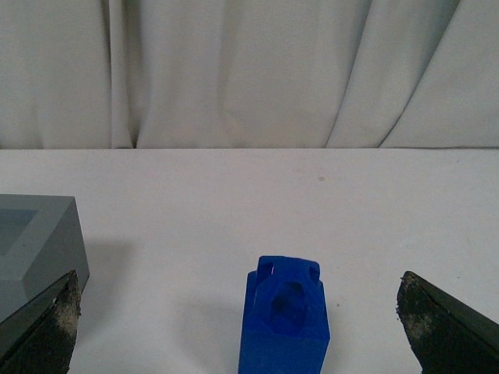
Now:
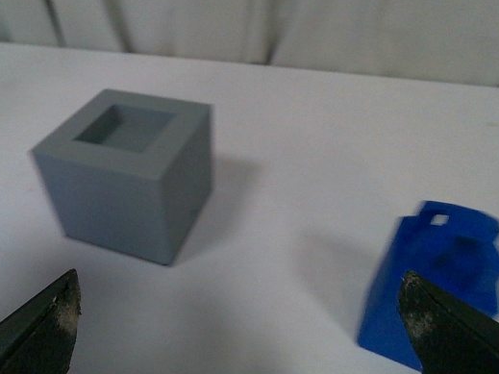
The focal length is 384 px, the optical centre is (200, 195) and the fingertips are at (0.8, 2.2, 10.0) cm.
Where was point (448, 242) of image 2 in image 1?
[280, 289]
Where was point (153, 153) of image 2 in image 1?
[15, 253]
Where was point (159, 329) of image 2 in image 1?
out of view
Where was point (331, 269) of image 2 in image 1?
[207, 331]
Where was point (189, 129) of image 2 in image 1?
[53, 223]
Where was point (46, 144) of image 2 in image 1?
out of view
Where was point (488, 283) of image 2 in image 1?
[318, 317]
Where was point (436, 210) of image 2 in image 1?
[267, 262]
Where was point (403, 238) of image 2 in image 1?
[250, 292]
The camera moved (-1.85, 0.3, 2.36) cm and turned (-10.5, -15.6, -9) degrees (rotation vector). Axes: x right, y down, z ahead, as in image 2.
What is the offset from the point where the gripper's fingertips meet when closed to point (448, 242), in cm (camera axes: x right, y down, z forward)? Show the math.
Match in image 1: (280, 289)
Lens distortion: small
Without the rotation = (280, 289) rotated by (10.5, 15.6, 9) degrees = (382, 243)
Parallax in x = 382 - 448 = -66 px
Pixels from centre = 382 - 200 = 182 px
Depth = (focal length * move right - pixels from centre * move ahead) / parallax = (384 * (-1.85) - 182 * 2.36) / (-66) = (-710.4 - 429.52) / (-66) = -1139.92 / (-66) = 17.3 cm
Right of the camera ~ 11.3 cm
Down from the camera ~ 2.2 cm
From the fingertips = (right, down, depth) - fingertips = (11.3, 2.2, 17.3) - (0.8, 2.2, 10.0) = (10.5, 0.0, 7.3) cm
Would the fingertips close on that exact spot? no
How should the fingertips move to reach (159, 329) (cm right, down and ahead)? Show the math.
Match in image 1: out of view, so can't triangulate
Depth by eye ~ 23.5 cm
Right of the camera = (x - centre x) * depth / focal length = (159 - 200) * 23.5 / 384 = -2.5 cm
Down from the camera = (y - centre y) * depth / focal length = (329 - 195) * 23.5 / 384 = 8.2 cm
From the fingertips = (right, down, depth) - fingertips = (-2.5, 8.2, 23.5) - (0.8, 2.2, 10.0) = (-3.3, 6.0, 13.5) cm
Would the fingertips close on that exact spot? no
